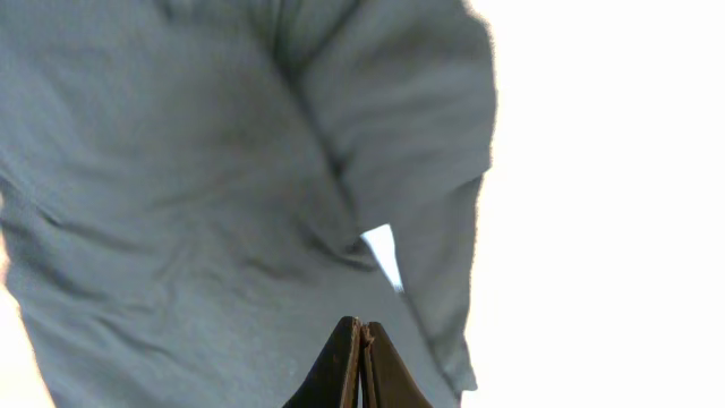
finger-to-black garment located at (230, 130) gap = 20.2 cm
